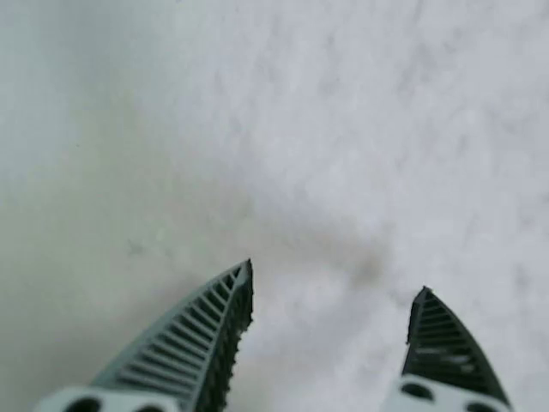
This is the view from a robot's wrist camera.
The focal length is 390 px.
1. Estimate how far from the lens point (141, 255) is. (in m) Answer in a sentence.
Its depth is about 0.152 m.
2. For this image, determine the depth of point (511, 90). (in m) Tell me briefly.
Around 0.131 m.
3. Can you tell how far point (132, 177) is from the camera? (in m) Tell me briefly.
Roughly 0.152 m from the viewpoint.
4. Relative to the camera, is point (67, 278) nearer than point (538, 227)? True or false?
False
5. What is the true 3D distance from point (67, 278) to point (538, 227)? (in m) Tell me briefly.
~0.174 m
